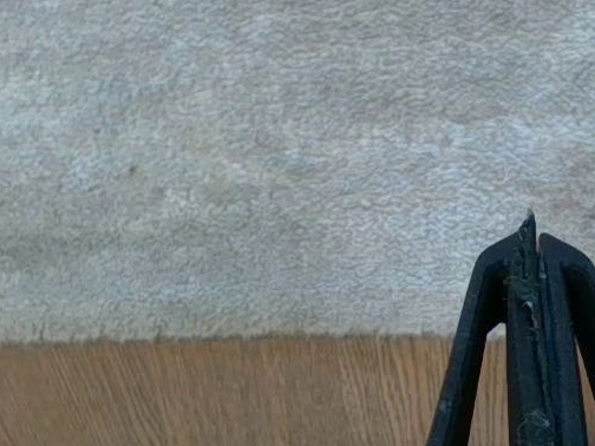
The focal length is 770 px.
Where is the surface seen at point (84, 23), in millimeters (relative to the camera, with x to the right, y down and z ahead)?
(-112, -108, 466)

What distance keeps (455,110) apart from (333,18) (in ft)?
0.268

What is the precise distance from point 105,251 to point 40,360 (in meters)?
0.107

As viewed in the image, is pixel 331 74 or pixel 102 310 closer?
pixel 331 74

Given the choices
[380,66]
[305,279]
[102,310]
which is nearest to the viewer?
[380,66]

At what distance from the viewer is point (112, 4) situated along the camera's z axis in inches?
18.05

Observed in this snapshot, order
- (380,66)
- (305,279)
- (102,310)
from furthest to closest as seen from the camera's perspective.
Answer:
1. (102,310)
2. (305,279)
3. (380,66)

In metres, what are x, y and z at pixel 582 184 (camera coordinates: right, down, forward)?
(0.162, -0.023, 0.416)

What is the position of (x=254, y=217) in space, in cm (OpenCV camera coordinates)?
(-2.3, -0.2, 47.7)

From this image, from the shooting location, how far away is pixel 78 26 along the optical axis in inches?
18.39

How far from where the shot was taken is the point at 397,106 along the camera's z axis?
1.429 feet

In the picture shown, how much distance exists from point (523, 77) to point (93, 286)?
29.7cm

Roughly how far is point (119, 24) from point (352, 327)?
0.216 meters

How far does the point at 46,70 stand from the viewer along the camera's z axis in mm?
481

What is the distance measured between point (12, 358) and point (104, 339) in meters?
0.076

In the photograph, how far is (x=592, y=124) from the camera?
0.407 metres

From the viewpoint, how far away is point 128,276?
51.1cm

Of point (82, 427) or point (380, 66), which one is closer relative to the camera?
point (380, 66)

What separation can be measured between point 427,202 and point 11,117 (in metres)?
0.247

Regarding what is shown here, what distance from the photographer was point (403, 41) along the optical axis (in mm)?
425

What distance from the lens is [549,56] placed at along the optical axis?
1.328 ft

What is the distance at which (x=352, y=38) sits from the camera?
431mm

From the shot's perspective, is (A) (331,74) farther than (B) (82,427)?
No
